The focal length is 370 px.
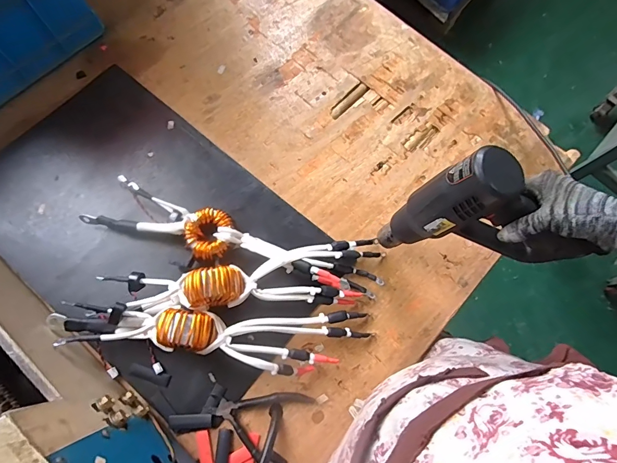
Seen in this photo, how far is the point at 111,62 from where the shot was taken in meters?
0.70

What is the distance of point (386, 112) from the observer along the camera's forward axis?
0.70 metres

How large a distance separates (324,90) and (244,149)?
0.19m

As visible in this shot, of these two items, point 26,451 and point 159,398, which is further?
point 159,398

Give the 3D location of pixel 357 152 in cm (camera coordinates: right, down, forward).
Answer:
(8.9, -14.2, 67.3)

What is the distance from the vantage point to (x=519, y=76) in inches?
63.33

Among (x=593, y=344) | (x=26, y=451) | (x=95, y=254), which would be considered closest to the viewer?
(x=26, y=451)

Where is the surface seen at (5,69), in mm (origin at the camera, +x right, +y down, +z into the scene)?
(-513, -274, 633)

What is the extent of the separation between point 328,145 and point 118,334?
447 millimetres

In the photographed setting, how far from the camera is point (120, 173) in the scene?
0.64m

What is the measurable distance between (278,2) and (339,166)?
0.38 metres

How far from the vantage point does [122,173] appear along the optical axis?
63.6cm

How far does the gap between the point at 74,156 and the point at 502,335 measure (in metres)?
1.34

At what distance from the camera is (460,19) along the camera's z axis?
160.4 cm

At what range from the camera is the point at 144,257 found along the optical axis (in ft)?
1.96

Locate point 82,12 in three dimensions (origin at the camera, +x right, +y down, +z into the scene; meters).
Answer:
(-0.399, -0.386, 0.659)

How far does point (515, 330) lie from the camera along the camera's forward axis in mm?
1295

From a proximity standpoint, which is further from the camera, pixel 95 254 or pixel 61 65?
pixel 61 65

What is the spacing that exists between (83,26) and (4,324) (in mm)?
539

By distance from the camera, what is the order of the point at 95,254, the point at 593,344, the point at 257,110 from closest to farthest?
the point at 95,254 < the point at 257,110 < the point at 593,344

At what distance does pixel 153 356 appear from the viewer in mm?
552

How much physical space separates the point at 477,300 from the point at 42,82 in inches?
53.58

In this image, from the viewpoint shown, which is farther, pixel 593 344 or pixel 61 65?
pixel 593 344
